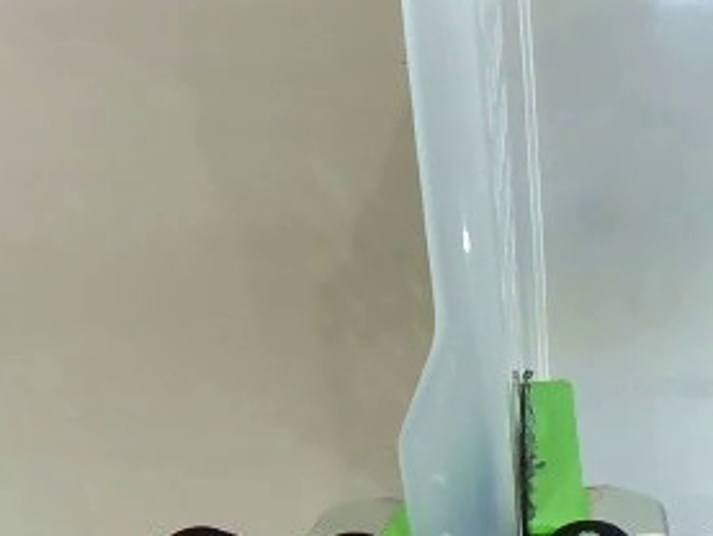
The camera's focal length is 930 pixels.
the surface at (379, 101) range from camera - 0.176 m.
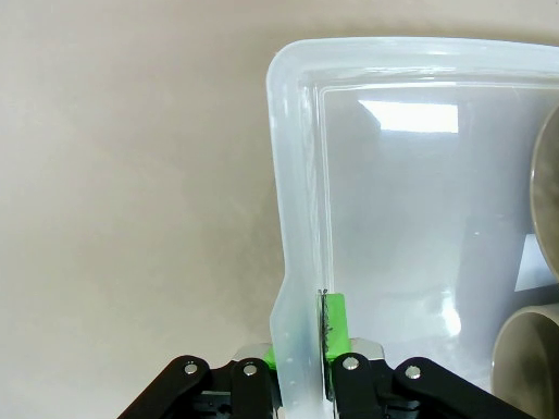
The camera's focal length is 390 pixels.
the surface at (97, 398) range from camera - 0.253 m.
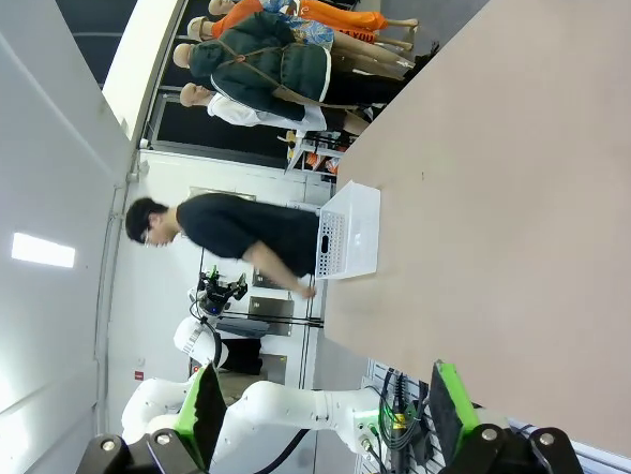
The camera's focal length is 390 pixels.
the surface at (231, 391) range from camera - 3.768 m.
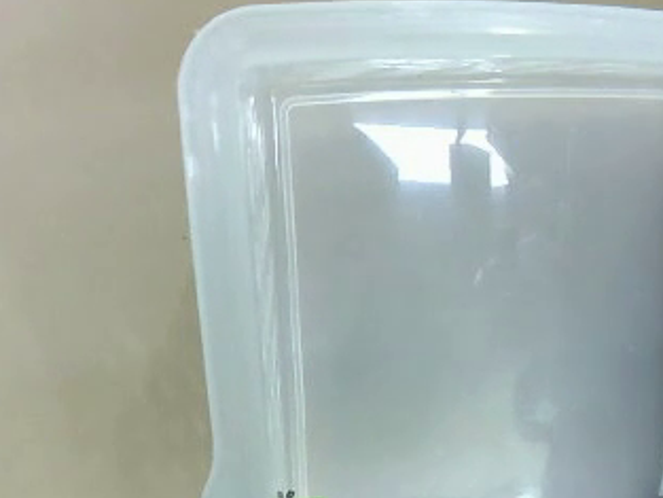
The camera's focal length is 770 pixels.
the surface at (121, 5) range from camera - 0.157 m.
